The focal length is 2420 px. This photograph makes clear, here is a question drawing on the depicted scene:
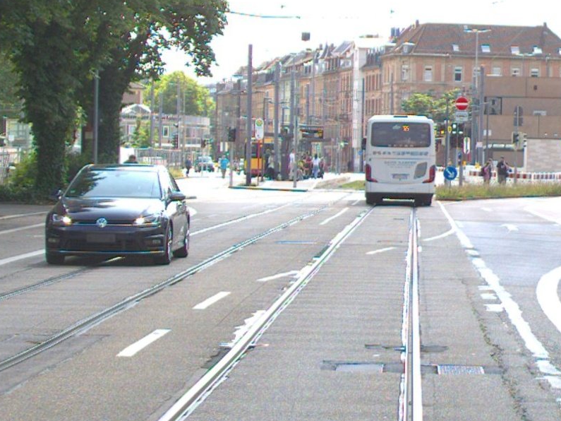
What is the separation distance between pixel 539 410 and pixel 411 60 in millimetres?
62581

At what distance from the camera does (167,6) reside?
248 feet

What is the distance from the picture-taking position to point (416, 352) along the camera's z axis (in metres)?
20.0

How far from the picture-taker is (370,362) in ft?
61.9

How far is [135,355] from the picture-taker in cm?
1910

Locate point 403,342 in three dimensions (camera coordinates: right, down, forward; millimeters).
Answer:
(1071, 1131, 20930)

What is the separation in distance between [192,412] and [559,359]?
18.2ft

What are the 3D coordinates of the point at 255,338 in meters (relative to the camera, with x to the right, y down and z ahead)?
(-0.22, 1.11, 21.23)

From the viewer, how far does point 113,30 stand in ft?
252

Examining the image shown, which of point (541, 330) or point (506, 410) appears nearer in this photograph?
point (506, 410)

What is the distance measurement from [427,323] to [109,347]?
4.86 m

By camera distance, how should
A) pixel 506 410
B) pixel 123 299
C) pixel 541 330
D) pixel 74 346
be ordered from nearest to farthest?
pixel 506 410
pixel 74 346
pixel 541 330
pixel 123 299

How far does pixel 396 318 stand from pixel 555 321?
1.62 m

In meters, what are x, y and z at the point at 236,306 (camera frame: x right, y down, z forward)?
(-0.45, 0.99, 24.94)

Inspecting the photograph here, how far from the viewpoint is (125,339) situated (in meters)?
20.6

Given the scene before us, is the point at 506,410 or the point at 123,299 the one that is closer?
the point at 506,410

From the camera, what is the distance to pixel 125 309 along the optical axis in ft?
80.6

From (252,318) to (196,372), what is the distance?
19.7 ft

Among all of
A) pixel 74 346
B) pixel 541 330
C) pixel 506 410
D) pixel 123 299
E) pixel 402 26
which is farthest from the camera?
pixel 402 26

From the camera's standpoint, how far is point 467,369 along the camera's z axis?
60.9ft

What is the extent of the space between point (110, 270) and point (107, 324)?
9396mm

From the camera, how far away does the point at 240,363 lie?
1871 centimetres
